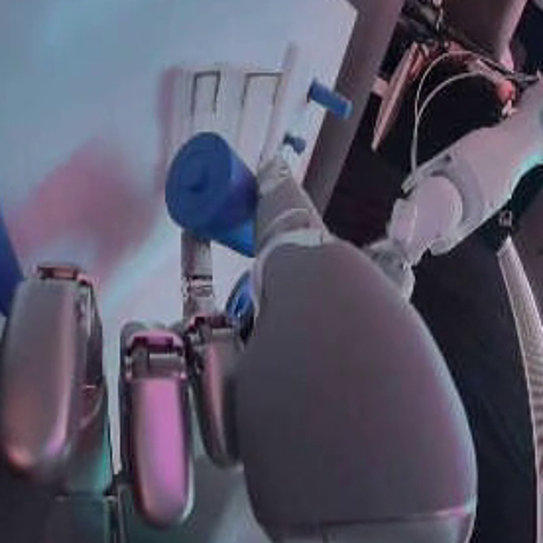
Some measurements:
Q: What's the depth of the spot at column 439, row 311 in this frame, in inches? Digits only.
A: 66.7
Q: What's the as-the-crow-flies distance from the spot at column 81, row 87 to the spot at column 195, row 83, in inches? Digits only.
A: 2.1
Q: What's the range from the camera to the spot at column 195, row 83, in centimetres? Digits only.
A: 11.3
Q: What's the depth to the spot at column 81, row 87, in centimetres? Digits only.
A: 7.6
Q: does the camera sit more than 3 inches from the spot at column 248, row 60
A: Yes
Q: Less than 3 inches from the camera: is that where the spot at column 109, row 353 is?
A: No
